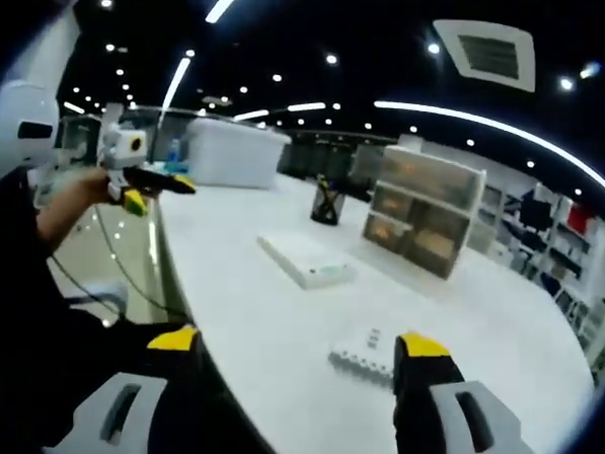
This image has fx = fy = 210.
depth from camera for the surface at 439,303 0.27 m
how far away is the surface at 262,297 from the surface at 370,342 0.12 m
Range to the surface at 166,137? 5.39 m
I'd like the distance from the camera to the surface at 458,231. 0.33 m
